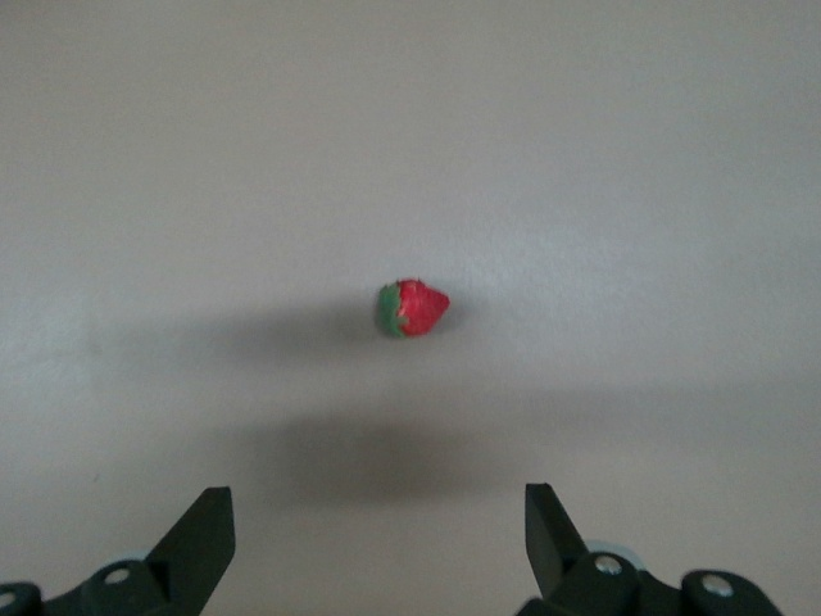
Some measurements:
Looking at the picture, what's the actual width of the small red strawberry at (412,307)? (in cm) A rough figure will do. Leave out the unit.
3
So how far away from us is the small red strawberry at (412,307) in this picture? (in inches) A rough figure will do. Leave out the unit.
10
